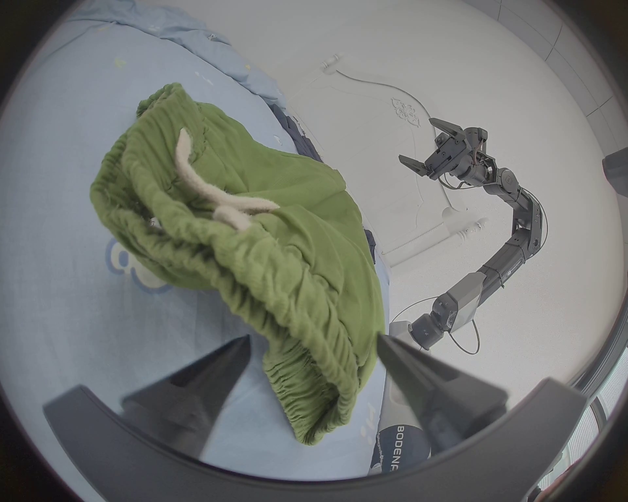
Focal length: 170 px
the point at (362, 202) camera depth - 859 mm.
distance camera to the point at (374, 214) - 842 mm.
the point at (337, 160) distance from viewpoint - 878 mm.
